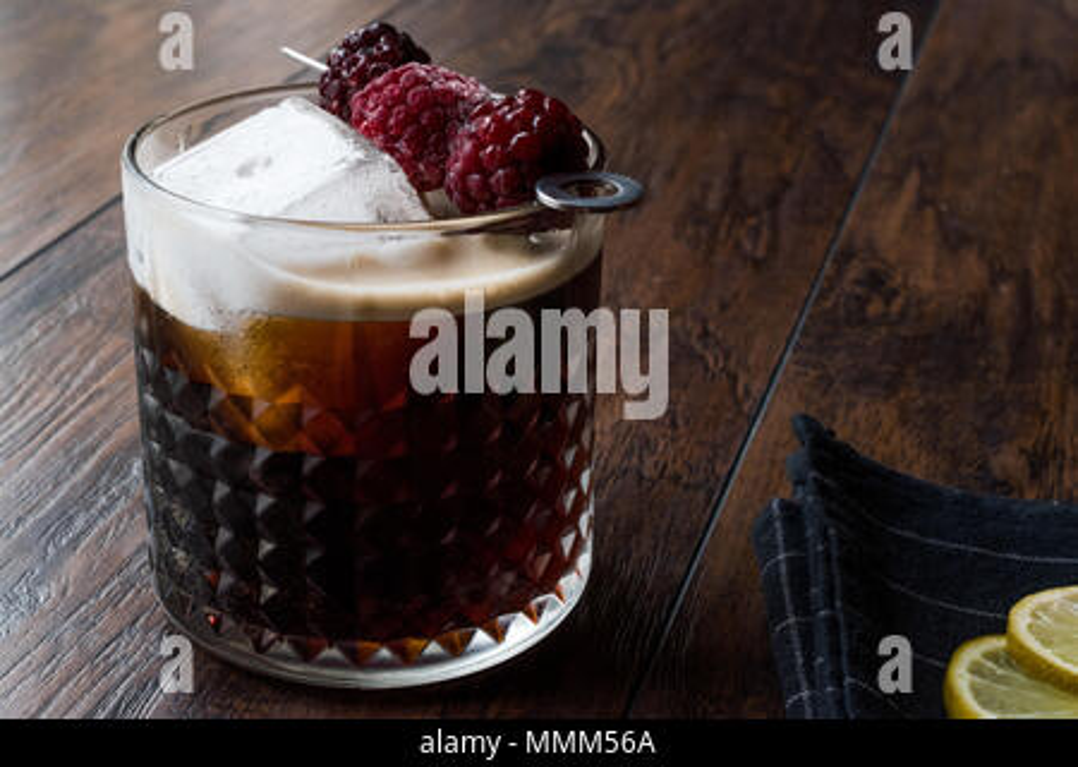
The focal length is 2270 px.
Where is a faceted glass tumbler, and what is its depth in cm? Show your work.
Position in the image: (348, 437)
Opposite edges: (152, 125), (487, 662)
Span in the image = sqrt((487 - 152)**2 + (662 - 125)**2) = 633 px
Real span ~ 11.4 cm
Depth = focal length * real span / span in the image = 2270 * 11.4 / 633 = 40.9 cm
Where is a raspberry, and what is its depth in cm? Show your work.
Position in the image: (511, 152)
Opposite edges: (446, 190), (573, 116)
Span in the image = sqrt((573 - 446)**2 + (190 - 116)**2) = 147 px
Real span ~ 2.6 cm
Depth = focal length * real span / span in the image = 2270 * 2.6 / 147 = 40.1 cm
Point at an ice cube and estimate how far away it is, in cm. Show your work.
Position in the image: (295, 171)
Opposite edges: (159, 166), (410, 185)
Span in the image = sqrt((410 - 159)**2 + (185 - 166)**2) = 252 px
Real span ~ 4.5 cm
Depth = focal length * real span / span in the image = 2270 * 4.5 / 252 = 40.5 cm
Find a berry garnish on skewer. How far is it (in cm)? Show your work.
Position in the image: (463, 128)
Opposite edges: (286, 51), (631, 204)
Span in the image = sqrt((631 - 286)**2 + (204 - 51)**2) = 377 px
Real span ~ 6.8 cm
Depth = focal length * real span / span in the image = 2270 * 6.8 / 377 = 40.9 cm
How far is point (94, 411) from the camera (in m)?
0.49
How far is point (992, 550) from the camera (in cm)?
44.7
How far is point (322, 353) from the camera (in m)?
0.39
